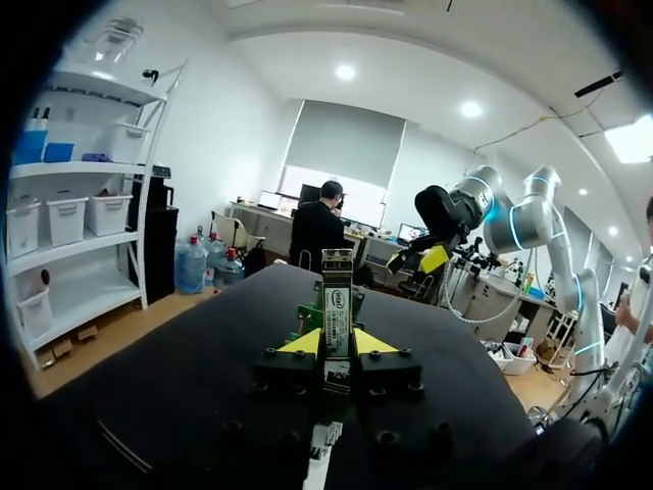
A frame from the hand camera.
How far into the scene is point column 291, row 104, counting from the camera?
2.9m, roughly.
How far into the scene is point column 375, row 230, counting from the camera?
2.8m, roughly.
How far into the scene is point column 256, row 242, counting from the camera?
2.2m, roughly.
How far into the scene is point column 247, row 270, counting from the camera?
2.1m, roughly.
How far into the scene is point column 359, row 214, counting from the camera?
2.9m, roughly.
